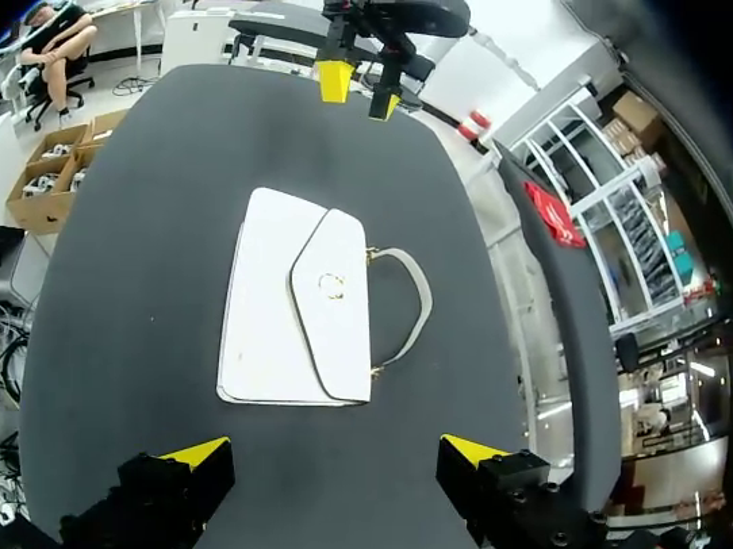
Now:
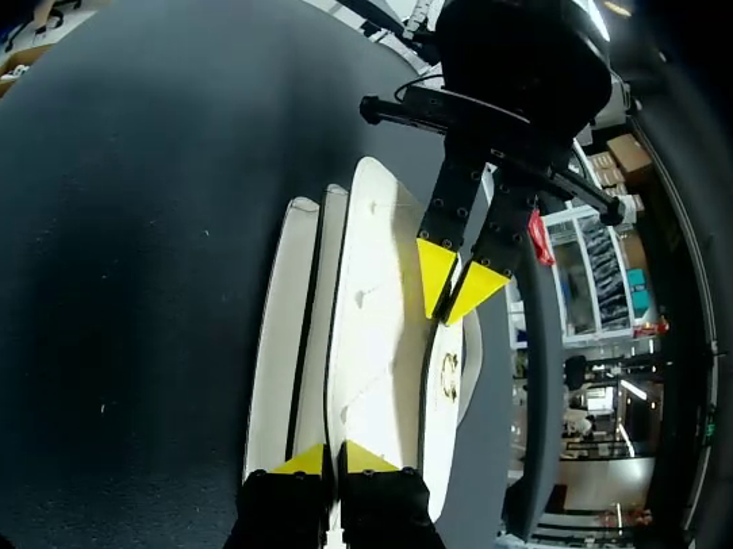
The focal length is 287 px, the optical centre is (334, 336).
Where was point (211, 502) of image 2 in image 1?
[199, 372]
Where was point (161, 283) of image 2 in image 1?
[184, 265]
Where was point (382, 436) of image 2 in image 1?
[277, 315]
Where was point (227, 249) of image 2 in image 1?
[218, 248]
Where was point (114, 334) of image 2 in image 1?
[161, 287]
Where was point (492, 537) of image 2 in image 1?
hidden
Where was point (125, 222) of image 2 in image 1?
[166, 241]
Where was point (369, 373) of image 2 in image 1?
[267, 282]
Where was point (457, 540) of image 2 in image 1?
hidden
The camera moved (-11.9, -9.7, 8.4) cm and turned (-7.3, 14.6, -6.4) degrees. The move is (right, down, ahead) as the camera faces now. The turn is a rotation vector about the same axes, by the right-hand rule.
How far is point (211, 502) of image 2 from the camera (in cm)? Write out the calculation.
In image 1: (199, 372)
Lens distortion: too large to triangulate
Depth by eye ≈ 11.9 cm
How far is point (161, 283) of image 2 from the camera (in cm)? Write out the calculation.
In image 1: (184, 265)
Lens distortion: too large to triangulate
Depth by eye ≈ 11.9 cm
